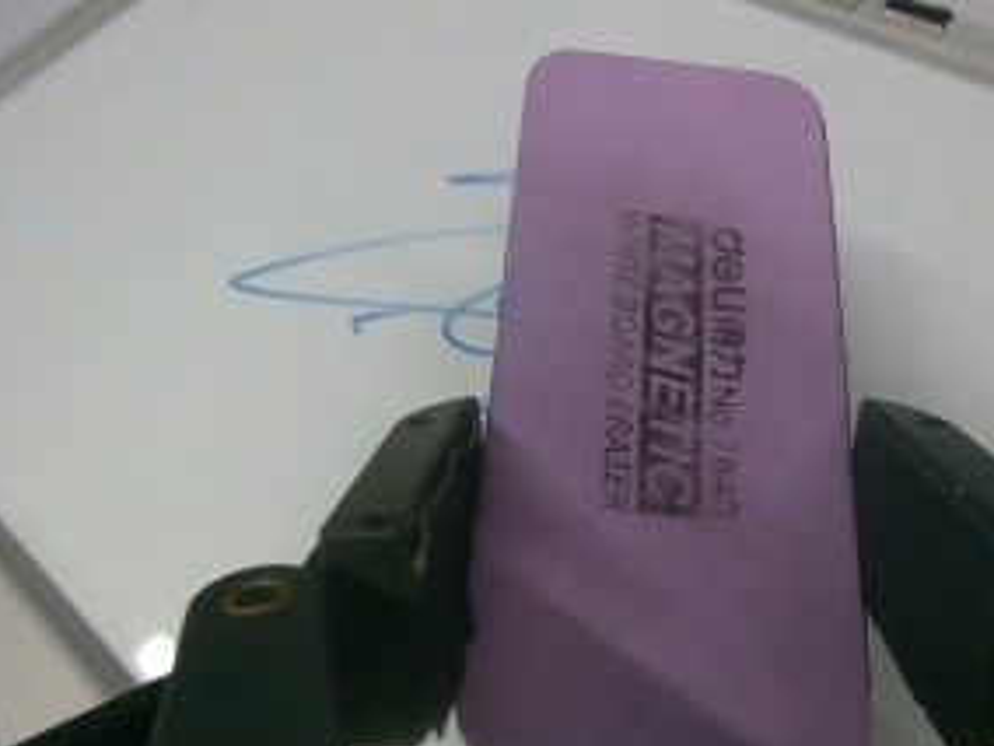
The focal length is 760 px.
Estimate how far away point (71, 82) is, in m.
0.251
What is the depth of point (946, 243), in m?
0.174
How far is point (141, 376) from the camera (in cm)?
19.1
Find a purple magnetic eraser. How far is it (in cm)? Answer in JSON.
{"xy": [666, 656], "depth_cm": 8.6}
